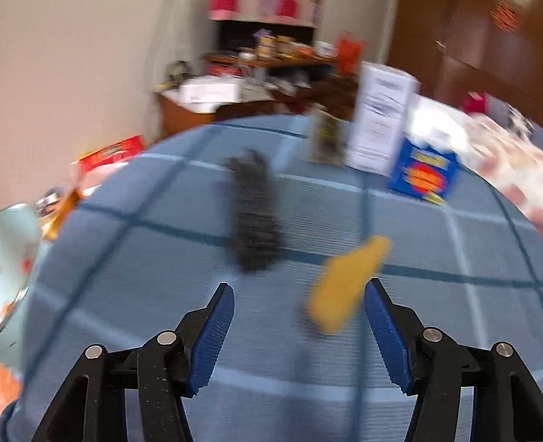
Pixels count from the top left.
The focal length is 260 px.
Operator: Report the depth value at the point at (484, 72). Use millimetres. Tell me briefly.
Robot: 1838 mm or so.
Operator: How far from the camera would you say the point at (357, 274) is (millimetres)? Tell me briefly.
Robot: About 166 mm.
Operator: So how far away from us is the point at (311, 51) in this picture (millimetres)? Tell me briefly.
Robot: Approximately 1368 mm.
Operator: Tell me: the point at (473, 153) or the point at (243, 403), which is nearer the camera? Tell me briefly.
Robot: The point at (243, 403), it seems.
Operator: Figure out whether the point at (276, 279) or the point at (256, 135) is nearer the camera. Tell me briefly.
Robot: The point at (276, 279) is nearer the lens.
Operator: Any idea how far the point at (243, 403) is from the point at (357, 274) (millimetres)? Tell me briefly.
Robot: 110 mm or so.
